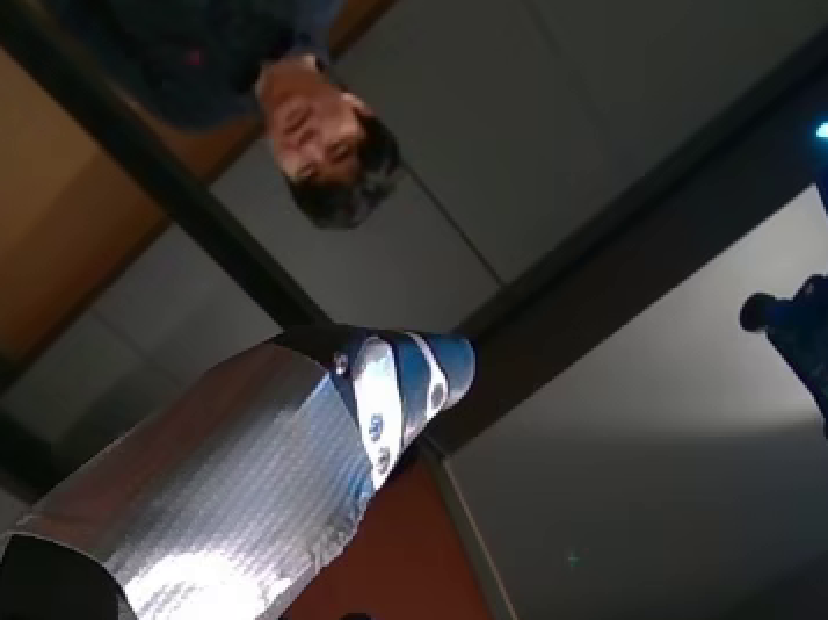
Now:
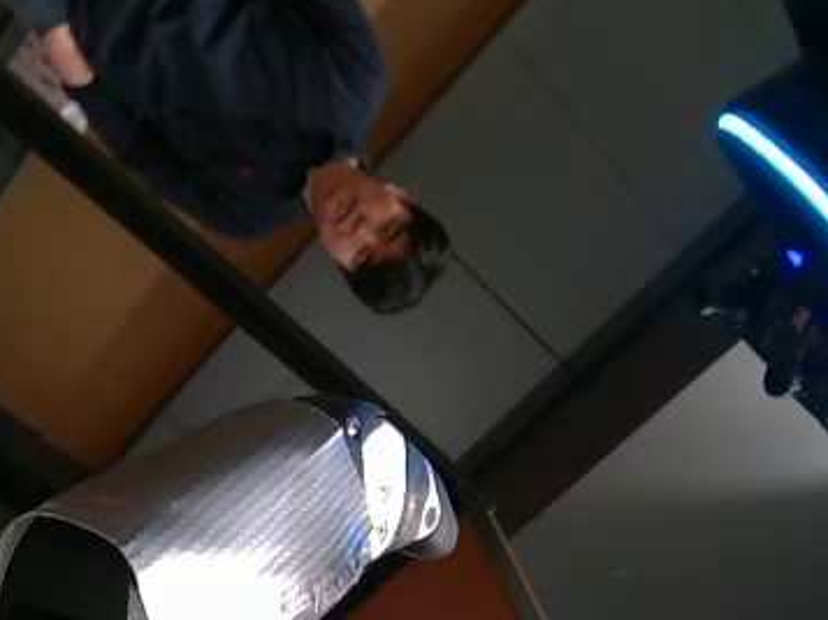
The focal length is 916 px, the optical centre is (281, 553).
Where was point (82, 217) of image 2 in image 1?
[10, 84]
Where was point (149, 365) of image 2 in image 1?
[77, 254]
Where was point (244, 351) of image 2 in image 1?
[180, 249]
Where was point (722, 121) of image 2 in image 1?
[824, 129]
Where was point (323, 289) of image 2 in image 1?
[265, 189]
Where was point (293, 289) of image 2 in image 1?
[234, 186]
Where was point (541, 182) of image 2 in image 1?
[501, 95]
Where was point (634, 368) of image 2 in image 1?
[574, 299]
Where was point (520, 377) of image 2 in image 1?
[460, 299]
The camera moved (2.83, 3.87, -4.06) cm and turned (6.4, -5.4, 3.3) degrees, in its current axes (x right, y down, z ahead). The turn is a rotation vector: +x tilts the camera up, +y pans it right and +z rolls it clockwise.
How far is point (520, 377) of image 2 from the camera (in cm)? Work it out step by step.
In image 1: (460, 299)
Lens distortion: small
With the camera's turn undone = (460, 299) rotated by (-6.4, 5.4, -3.3) degrees = (534, 390)
Shift in x = 534 − 520 = 14 px
Pixels from centre = 534 − 281 = 253 px
Depth = (focal length × move right − pixels from centre × move ahead) / shift = (916 × 2.83 − 253 × (-4.06)) / 14 = (2592.28 − (-1027.18)) / 14 = 3619.46 / 14 = 258.5 cm
